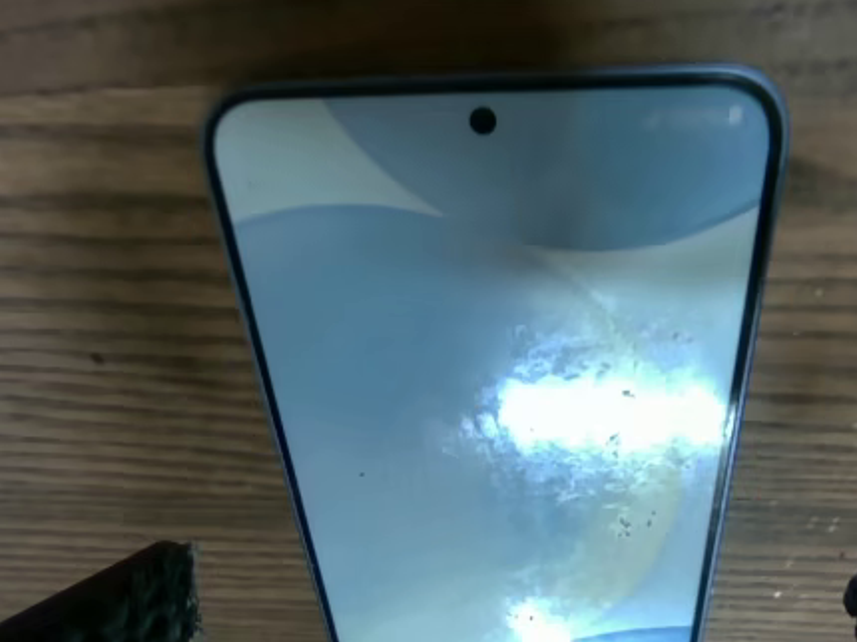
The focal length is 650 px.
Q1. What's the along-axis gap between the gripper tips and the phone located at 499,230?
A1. Approximately 0.7 inches

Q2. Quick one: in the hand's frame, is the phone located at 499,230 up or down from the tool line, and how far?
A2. 1.9 inches up

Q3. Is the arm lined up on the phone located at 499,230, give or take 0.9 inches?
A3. No

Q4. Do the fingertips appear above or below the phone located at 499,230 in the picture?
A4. Below

